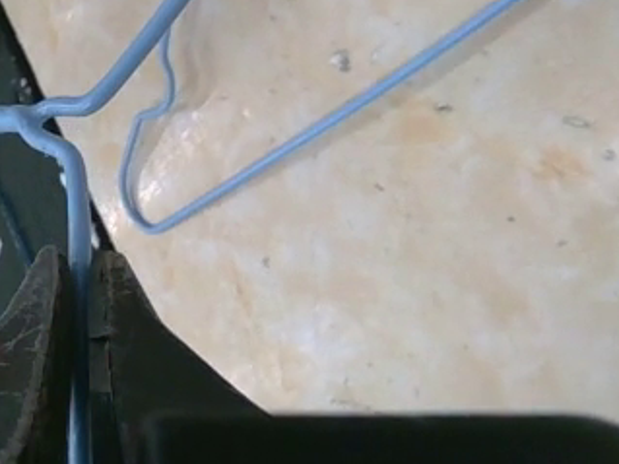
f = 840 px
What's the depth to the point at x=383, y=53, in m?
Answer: 0.304
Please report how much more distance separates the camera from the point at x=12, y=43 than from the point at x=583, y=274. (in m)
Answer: 0.169
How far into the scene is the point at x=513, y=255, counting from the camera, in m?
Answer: 0.289
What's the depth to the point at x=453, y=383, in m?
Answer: 0.313
